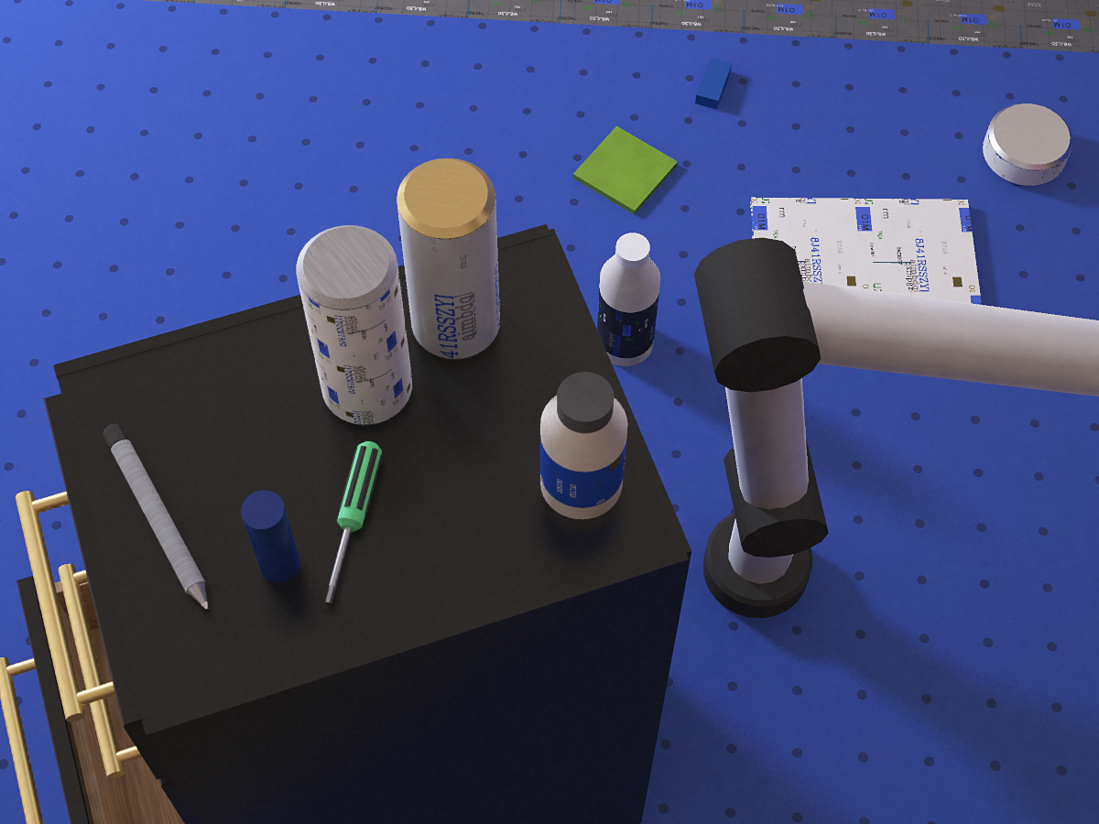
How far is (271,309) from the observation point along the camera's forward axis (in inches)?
41.77

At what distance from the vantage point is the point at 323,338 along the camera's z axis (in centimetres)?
94.2

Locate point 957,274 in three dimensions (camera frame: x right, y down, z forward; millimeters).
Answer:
(400, -135, 1721)

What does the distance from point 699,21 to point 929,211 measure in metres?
1.199

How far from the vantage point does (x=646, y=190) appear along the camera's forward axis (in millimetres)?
1772

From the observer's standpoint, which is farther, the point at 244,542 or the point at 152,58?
the point at 152,58

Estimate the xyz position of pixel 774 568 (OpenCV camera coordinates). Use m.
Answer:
(0.193, 0.134, 1.508)

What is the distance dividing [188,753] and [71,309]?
831 mm

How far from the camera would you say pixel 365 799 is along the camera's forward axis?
3.776 feet

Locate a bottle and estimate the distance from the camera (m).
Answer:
(628, 301), 1.581 m

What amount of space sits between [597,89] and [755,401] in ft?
2.281

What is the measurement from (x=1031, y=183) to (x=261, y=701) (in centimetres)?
112.0

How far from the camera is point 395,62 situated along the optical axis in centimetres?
186.0

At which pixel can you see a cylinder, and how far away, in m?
(270,536), 0.923 m

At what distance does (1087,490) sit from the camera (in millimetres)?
1619

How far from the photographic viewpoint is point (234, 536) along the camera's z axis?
98.8 centimetres

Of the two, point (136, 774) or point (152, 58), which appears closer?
point (136, 774)

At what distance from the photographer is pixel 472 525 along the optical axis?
993 millimetres

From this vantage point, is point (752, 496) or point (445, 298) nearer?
point (445, 298)
